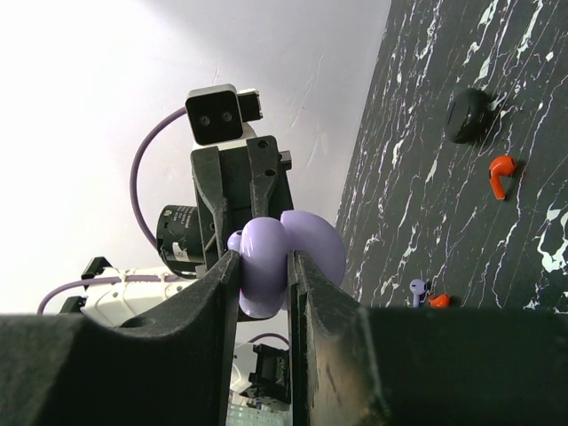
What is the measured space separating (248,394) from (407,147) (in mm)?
439

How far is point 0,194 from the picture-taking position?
77.3 centimetres

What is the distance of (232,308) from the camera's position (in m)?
0.108

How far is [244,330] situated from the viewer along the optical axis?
910 millimetres

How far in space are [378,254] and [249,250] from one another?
1.267 feet

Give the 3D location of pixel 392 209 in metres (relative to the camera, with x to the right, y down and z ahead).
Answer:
(0.147, -0.009, 0.475)

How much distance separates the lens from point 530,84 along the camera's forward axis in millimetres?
259

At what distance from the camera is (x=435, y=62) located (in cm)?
43.0

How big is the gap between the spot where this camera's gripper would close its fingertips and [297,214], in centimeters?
2.5

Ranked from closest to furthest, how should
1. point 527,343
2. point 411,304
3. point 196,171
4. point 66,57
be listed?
point 527,343 → point 196,171 → point 411,304 → point 66,57

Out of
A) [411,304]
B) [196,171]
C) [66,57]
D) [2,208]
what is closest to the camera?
[196,171]

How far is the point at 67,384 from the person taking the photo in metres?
0.030

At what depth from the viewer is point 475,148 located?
312mm

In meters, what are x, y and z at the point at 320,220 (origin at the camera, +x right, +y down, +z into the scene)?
(0.017, 0.002, 0.164)

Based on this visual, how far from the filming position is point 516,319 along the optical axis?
0.111ft

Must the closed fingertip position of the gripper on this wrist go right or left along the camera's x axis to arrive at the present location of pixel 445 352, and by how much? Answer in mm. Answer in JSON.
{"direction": "right", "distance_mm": 23}

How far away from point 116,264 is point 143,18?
21.33 inches

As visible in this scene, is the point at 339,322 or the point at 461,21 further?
the point at 461,21

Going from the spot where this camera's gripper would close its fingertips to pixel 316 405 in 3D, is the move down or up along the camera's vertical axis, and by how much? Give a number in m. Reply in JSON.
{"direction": "down", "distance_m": 0.020}

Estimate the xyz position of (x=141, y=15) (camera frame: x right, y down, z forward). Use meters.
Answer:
(-0.288, -0.404, 0.695)

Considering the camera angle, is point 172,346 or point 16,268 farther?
point 16,268

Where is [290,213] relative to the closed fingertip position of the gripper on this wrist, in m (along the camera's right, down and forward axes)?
(0.011, -0.018, 0.012)

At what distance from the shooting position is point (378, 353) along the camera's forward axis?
0.115ft

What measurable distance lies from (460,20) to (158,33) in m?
0.574

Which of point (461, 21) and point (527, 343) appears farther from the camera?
point (461, 21)

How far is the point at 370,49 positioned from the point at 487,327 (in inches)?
31.32

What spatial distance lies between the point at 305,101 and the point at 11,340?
0.766 meters
